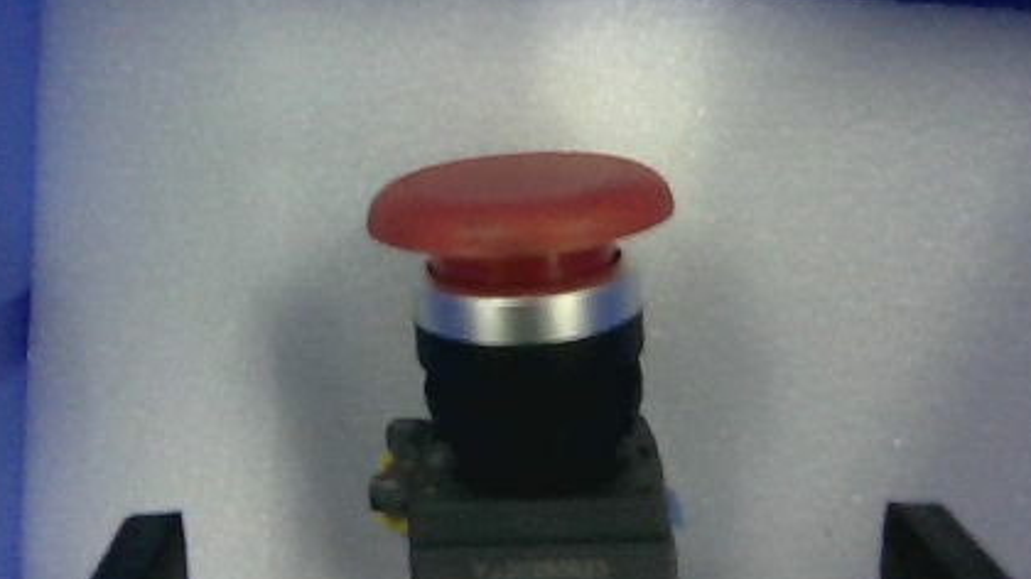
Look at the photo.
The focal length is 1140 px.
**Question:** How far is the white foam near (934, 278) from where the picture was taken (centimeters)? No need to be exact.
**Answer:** 17 centimeters

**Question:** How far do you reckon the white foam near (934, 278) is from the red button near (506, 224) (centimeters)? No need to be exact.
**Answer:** 7 centimeters

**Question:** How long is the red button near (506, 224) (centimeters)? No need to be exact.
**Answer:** 4 centimeters

